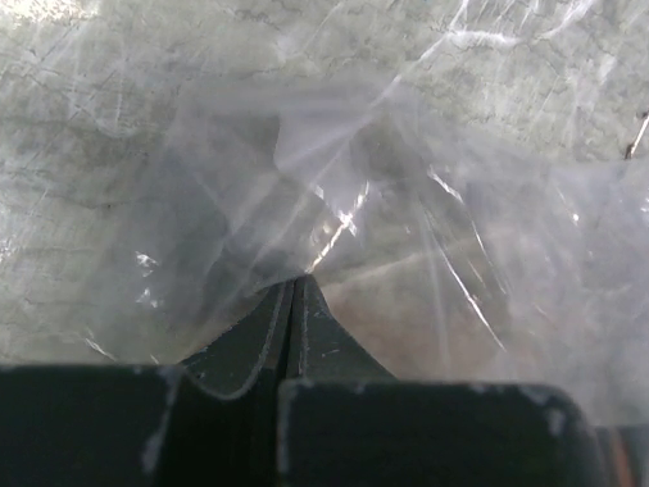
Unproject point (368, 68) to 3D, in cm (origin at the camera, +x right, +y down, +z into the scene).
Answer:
(1.3, -5.1, 14.5)

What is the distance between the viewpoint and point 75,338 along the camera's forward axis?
13.0cm

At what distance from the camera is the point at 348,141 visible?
14.9 cm

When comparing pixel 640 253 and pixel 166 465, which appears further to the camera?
pixel 640 253

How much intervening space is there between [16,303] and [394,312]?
114 millimetres

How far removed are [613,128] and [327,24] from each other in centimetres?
13.3

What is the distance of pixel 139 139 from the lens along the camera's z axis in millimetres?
123

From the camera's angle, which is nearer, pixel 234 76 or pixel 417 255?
pixel 234 76

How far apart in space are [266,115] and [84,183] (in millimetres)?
50

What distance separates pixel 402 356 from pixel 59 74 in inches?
5.50

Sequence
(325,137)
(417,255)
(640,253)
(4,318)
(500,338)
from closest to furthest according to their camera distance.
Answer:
(4,318), (325,137), (417,255), (500,338), (640,253)

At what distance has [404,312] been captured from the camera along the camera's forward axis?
0.179 metres

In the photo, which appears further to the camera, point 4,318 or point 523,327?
point 523,327

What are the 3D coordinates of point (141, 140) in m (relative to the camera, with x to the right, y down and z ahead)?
(-0.045, -0.026, 0.123)

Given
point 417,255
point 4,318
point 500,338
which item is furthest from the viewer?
point 500,338

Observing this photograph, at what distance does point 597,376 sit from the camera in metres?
0.242

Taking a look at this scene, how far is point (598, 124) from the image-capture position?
19.6 centimetres

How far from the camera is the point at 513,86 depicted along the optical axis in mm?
171

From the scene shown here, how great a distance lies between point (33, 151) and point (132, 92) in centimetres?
2.6

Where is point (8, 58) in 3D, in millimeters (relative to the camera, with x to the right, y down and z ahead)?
(-69, -40, 106)

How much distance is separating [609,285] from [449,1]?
15.1cm

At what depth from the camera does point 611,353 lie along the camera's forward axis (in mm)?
242

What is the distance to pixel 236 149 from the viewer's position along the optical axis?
13.4 cm
